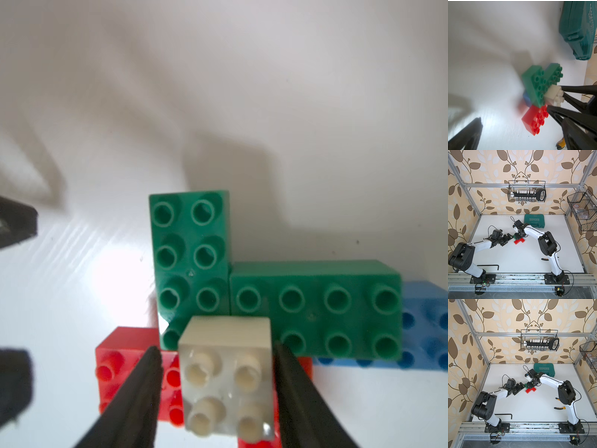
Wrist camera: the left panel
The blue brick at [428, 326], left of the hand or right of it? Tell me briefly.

That's right.

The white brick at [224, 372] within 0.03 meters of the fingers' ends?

Yep

